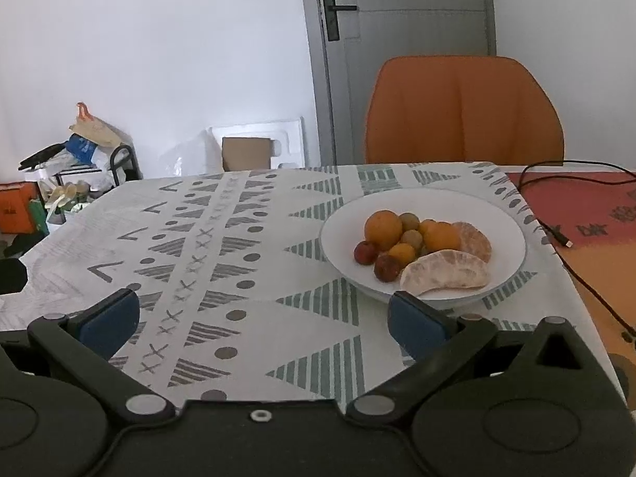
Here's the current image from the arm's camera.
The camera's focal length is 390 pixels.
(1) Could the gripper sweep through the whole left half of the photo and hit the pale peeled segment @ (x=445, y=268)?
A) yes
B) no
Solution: B
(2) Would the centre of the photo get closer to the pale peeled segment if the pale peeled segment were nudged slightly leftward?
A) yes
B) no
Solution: A
